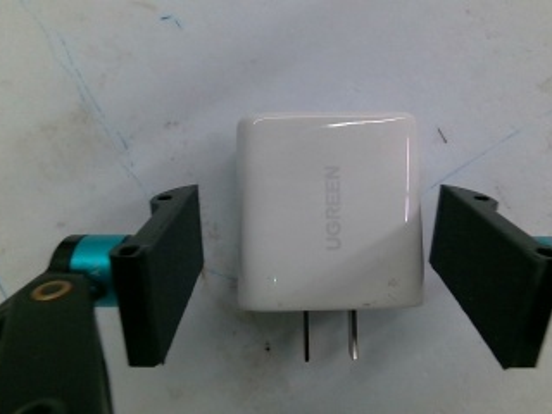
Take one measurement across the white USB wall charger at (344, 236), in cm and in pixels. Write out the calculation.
True size ≈ 4.7 cm
Edges: (238, 236), (421, 236)
Apparent size = 421 - 238 = 183 px
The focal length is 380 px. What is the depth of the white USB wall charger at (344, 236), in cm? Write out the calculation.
Distance from the camera = focal length × true size / apparent size = 380 × 4.7 / 183 = 9.8 cm
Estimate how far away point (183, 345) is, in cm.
11.5
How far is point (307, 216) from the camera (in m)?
0.097
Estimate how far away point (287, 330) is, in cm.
11.6
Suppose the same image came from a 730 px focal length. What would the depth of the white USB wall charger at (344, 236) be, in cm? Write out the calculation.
Distance from the camera = focal length × true size / apparent size = 730 × 4.7 / 183 = 18.7 cm
